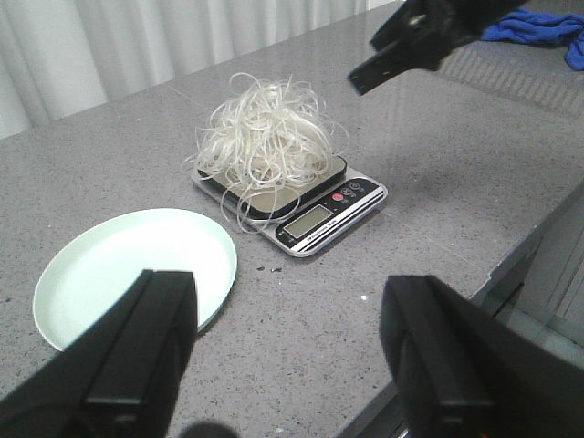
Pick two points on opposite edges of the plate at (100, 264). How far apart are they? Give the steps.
Actual span ≈ 18.3 cm
Edges: (35, 289), (236, 260)
Apparent span = √((236 − 35)² + (289 − 260)²) = 203 px
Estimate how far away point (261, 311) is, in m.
0.41
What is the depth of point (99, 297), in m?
0.42
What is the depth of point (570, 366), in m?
0.07
